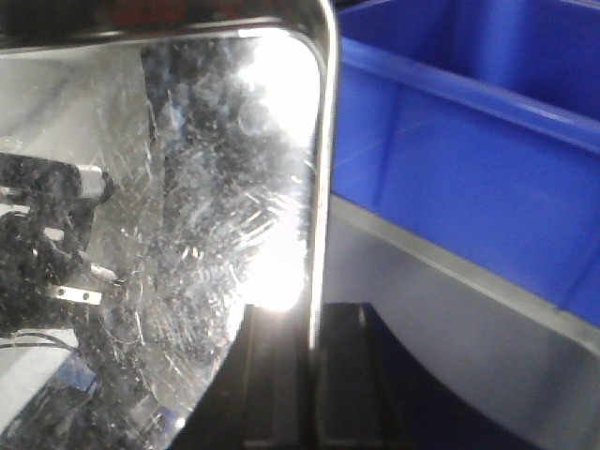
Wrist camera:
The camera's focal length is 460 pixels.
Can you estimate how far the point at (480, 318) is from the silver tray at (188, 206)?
~12.6 inches
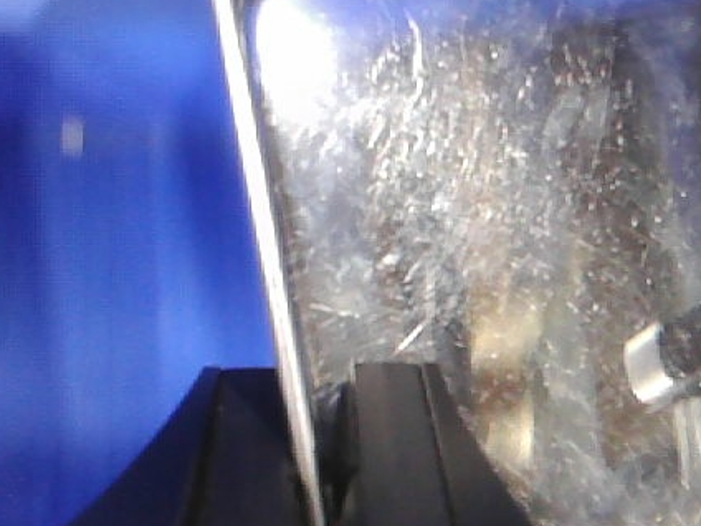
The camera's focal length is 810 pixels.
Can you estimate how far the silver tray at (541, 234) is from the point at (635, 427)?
~1.6 inches
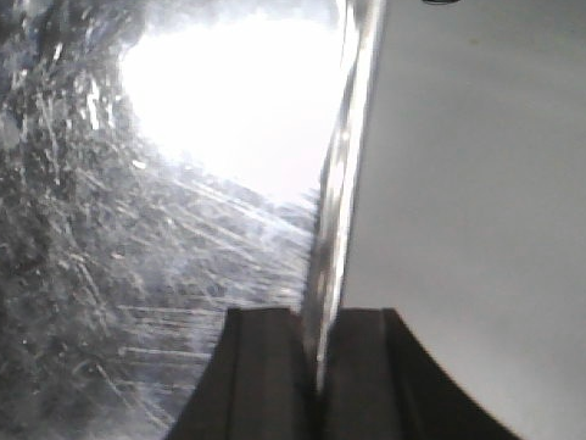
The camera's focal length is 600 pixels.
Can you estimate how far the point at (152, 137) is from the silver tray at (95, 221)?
~1.1 inches
